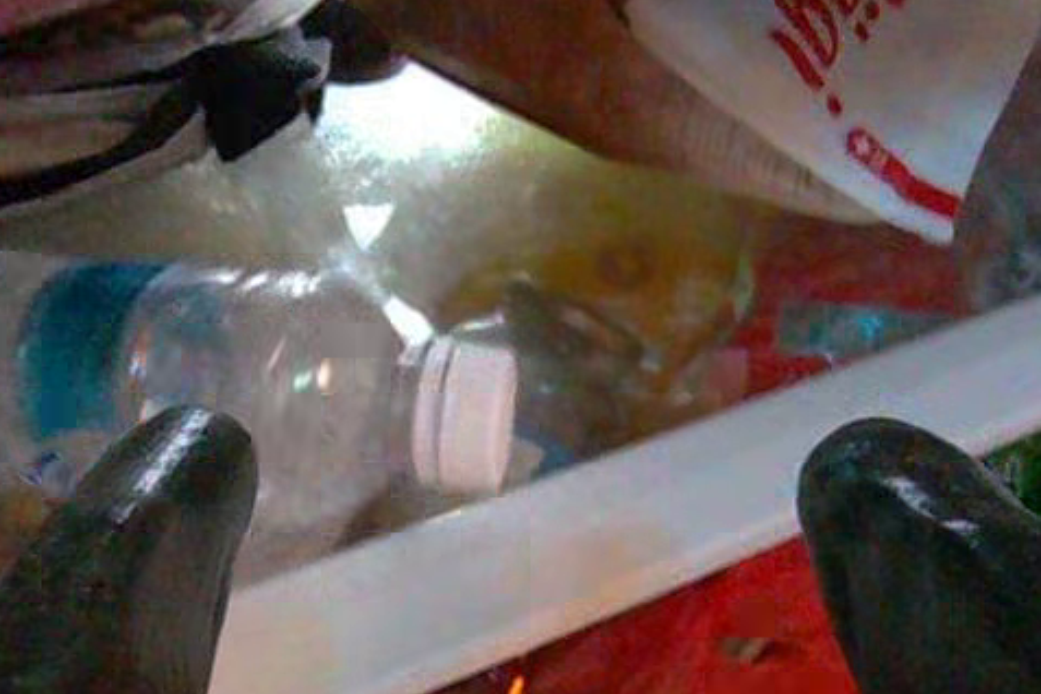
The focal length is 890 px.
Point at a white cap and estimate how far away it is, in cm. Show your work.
Position in the image: (463, 417)
Edge pixels: (455, 492), (472, 343)
Apparent size = sqrt((472 - 455)**2 + (492 - 343)**2) = 150 px
Physical size ~ 2.9 cm
Distance = focal length * physical size / apparent size = 890 * 2.9 / 150 = 17.2 cm
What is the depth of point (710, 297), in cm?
33.2
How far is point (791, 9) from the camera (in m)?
0.257
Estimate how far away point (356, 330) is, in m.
0.168
